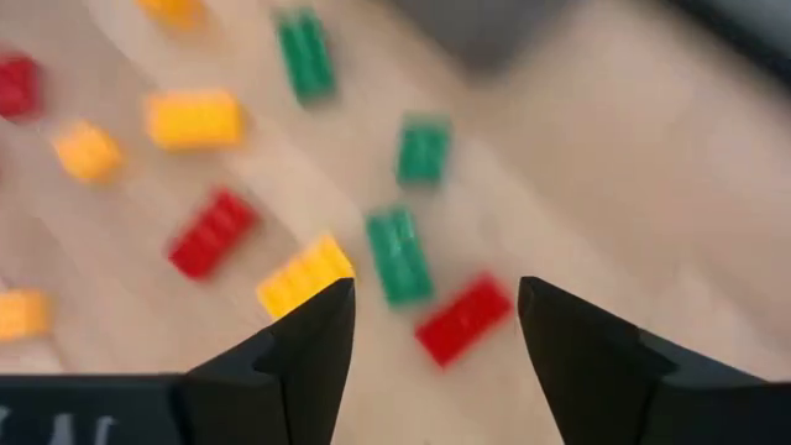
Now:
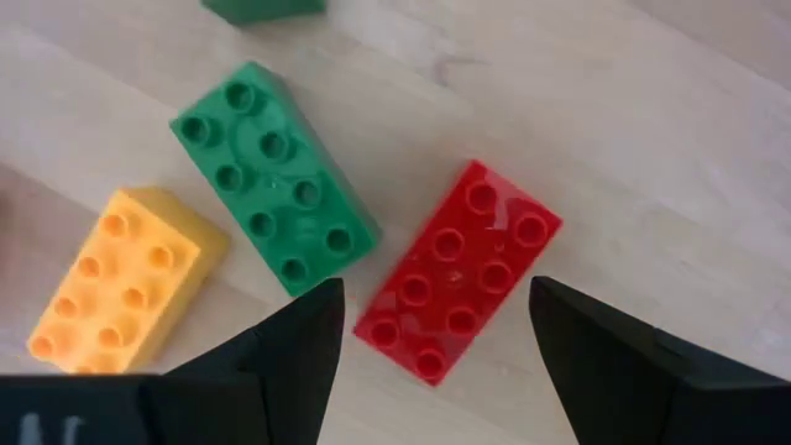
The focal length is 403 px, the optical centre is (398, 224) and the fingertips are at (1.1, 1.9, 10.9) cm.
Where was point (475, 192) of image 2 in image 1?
[486, 290]
